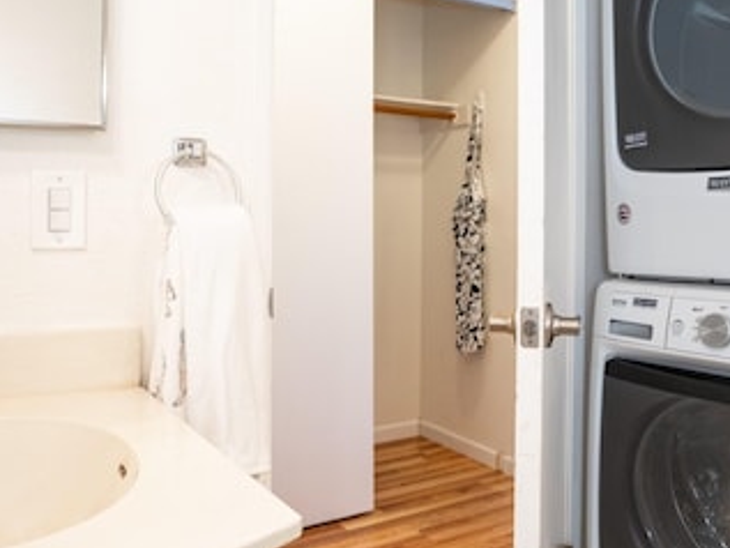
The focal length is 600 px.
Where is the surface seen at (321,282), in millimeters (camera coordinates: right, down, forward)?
(-161, 21, 2284)

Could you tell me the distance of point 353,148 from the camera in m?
2.30

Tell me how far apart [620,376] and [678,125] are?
1.74 ft

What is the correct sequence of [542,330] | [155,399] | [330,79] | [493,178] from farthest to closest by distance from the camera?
[493,178]
[330,79]
[155,399]
[542,330]

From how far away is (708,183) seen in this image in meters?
1.16

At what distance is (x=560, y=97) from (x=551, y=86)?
0.13m

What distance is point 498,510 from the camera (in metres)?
2.44

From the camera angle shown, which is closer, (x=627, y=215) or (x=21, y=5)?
(x=21, y=5)

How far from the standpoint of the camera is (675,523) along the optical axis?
118cm

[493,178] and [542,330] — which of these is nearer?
[542,330]

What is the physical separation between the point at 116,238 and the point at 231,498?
623 millimetres

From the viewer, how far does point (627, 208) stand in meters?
1.33

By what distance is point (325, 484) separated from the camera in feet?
7.62

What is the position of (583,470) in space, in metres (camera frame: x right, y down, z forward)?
(0.54, 0.48, 1.50)

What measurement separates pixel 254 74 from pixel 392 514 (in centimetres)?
184

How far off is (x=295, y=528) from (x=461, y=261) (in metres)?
2.27

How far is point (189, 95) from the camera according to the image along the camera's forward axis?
1.18 meters

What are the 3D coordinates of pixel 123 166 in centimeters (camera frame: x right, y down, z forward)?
(-45, -21, 114)

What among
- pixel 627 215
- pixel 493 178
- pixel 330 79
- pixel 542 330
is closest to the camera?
pixel 542 330

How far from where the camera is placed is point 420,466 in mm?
2884

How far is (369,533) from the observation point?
2.28 metres

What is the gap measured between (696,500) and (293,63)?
5.95 feet

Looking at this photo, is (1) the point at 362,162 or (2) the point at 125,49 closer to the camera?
(2) the point at 125,49
